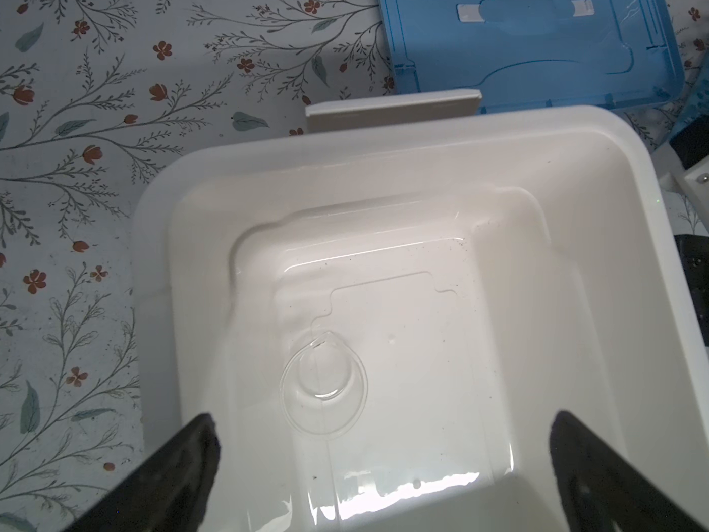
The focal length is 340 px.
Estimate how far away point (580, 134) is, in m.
0.169
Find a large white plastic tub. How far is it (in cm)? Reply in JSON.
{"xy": [400, 287], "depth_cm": 31.4}
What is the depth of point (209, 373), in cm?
14.9
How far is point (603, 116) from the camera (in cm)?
17.0
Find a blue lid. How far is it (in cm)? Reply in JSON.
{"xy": [528, 18], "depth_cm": 37.6}
